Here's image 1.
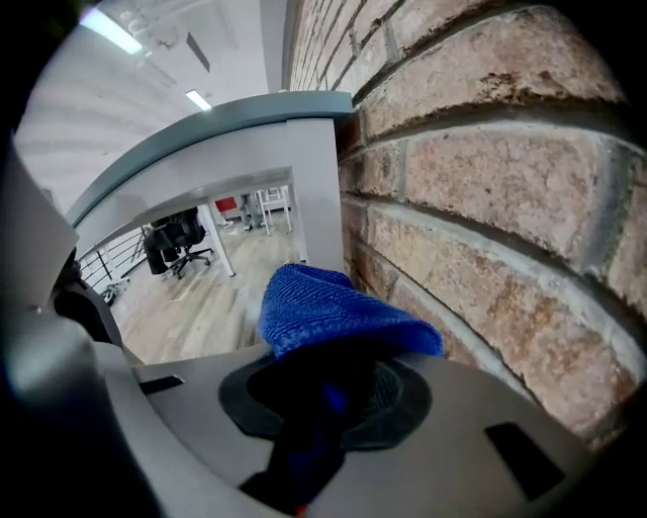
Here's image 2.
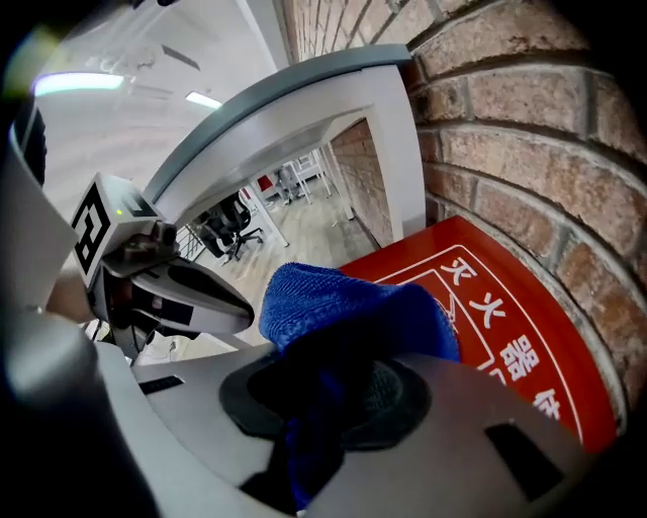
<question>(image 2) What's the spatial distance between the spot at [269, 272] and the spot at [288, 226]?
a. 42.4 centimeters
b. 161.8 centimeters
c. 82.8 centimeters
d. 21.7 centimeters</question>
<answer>c</answer>
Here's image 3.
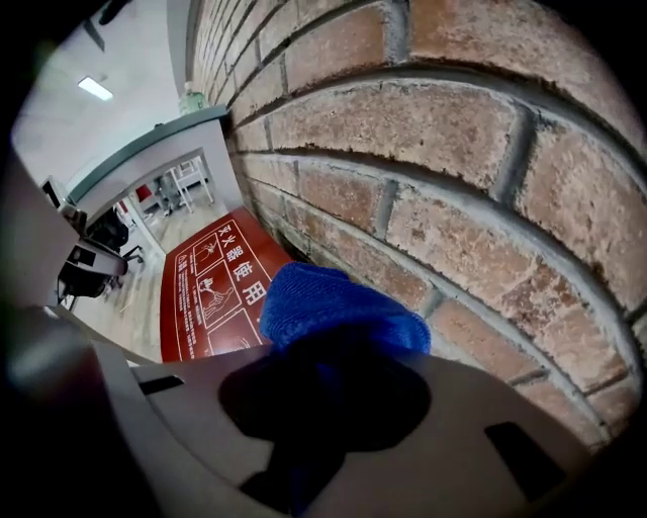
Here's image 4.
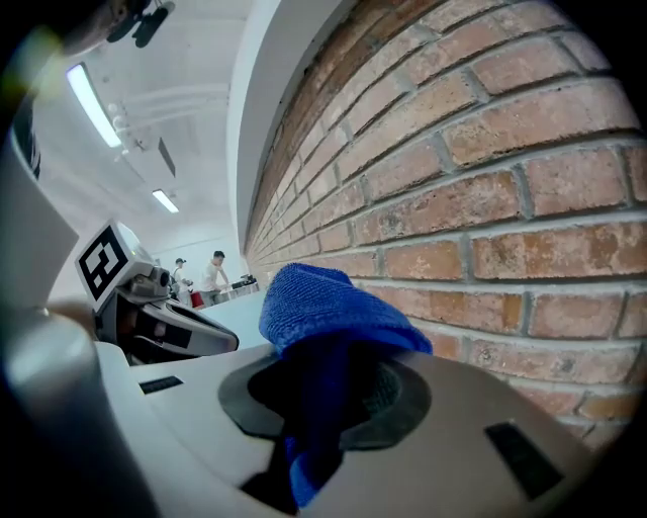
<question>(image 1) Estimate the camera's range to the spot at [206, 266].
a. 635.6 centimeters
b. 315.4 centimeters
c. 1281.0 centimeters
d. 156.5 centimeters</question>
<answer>d</answer>
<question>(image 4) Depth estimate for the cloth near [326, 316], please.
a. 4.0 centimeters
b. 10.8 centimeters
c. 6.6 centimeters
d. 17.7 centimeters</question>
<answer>c</answer>
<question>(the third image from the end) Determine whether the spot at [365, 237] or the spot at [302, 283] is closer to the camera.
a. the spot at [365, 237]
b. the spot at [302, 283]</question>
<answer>b</answer>
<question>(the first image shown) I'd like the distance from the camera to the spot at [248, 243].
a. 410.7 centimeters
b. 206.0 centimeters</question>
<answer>b</answer>
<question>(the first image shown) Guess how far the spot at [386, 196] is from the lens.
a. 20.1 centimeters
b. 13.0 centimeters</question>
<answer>b</answer>
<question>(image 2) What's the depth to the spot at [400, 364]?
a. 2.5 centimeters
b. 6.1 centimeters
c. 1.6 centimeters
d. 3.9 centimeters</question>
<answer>b</answer>
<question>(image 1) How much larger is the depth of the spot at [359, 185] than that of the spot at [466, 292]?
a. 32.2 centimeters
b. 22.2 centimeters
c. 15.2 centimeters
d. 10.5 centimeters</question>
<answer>d</answer>
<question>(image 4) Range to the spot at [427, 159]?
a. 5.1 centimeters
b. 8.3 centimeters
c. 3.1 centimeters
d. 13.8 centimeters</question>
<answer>d</answer>
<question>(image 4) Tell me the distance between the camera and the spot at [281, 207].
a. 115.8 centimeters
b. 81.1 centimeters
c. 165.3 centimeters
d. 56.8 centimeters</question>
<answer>d</answer>
